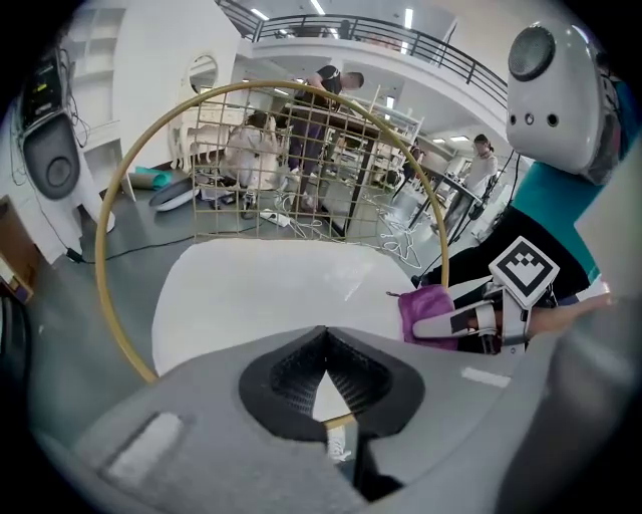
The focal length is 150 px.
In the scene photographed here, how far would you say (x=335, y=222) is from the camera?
3.862 ft

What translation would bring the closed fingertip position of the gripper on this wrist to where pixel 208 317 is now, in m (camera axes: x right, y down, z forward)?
(-0.146, 0.024, 0.040)

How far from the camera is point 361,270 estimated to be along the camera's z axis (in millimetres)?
282

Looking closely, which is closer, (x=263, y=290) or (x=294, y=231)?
(x=263, y=290)

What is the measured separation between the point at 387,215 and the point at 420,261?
0.726 metres

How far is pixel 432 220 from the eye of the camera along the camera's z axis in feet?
7.447

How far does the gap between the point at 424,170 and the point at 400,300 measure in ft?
7.108

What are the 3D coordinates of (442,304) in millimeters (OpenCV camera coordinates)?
(170, 72, 176)

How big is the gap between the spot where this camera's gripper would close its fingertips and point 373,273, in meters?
0.191

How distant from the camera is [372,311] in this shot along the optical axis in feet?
0.733

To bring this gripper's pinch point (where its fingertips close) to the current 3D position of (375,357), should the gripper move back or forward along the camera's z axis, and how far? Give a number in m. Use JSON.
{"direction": "back", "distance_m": 0.043}

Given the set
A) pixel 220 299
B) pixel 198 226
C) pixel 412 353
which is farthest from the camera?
pixel 198 226

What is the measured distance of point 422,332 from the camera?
0.531ft

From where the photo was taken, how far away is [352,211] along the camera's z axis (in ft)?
3.186

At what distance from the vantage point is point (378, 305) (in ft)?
0.756

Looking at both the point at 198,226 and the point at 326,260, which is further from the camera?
the point at 198,226

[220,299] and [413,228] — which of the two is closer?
[220,299]

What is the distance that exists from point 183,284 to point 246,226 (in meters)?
0.885

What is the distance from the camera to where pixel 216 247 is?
0.218 m

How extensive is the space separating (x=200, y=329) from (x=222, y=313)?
33 mm

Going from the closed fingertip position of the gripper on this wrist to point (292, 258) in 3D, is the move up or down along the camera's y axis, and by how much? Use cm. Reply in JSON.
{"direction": "up", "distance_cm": 4.5}

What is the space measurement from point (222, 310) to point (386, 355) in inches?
7.41

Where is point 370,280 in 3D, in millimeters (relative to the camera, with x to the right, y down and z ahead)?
(87, 49, 266)

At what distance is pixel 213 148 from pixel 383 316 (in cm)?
290.0

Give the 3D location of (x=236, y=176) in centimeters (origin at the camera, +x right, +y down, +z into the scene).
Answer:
(-80.3, -72.3, 121.4)

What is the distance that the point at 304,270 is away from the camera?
0.860 ft

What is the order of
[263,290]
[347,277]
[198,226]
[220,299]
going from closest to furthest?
[220,299] → [263,290] → [347,277] → [198,226]
